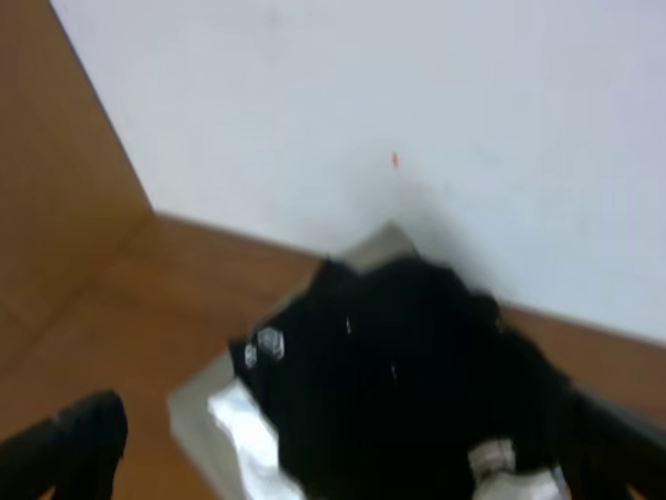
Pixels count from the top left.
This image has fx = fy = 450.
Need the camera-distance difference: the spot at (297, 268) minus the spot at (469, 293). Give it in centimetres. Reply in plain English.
It's 21.6 cm deeper.

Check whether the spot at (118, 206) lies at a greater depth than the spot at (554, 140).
yes

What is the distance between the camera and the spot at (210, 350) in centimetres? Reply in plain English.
About 49.5 cm.

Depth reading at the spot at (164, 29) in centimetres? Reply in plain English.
About 41.9 cm.

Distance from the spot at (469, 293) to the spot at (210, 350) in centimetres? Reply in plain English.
Approximately 29.2 cm.

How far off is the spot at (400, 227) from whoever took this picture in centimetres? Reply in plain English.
It's about 49.1 cm away.

